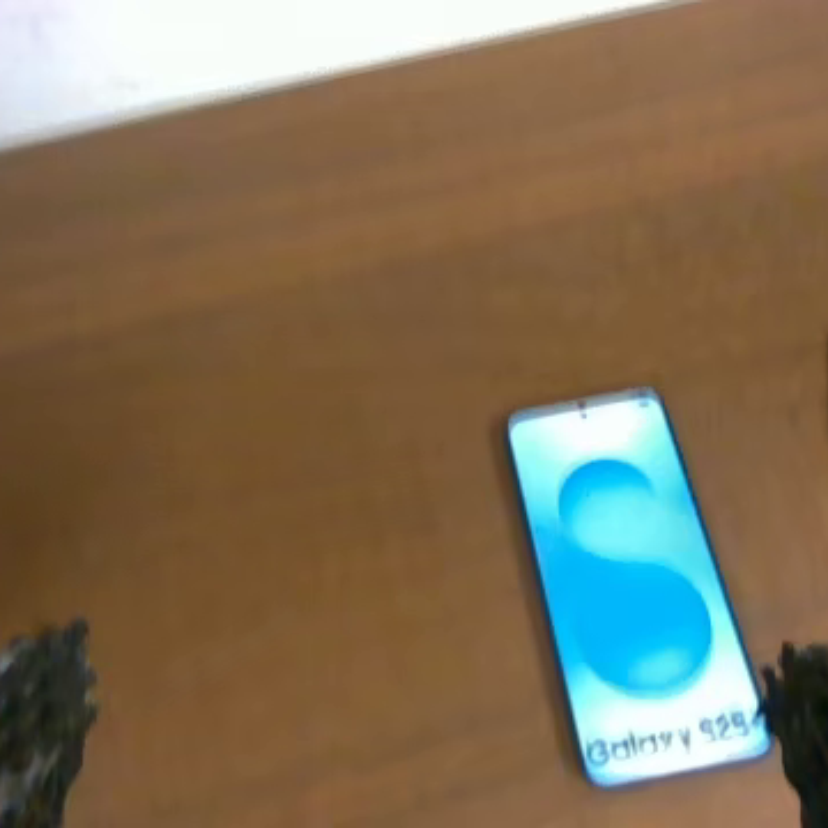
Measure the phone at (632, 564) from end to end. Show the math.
Physical size ≈ 16.4 cm
Opposite edges: (593, 398), (681, 772)
Apparent size = √((681 - 593)² + (772 - 398)²) = 384 px
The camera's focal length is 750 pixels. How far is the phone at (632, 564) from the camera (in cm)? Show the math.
Depth = focal length · physical size / apparent size = 750 · 16.4 / 384 = 32.0 cm
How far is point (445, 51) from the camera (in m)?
0.47
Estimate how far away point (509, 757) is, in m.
0.30
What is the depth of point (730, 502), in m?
0.34
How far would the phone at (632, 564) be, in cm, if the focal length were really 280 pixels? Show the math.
Depth = focal length · physical size / apparent size = 280 · 16.4 / 384 = 12.0 cm
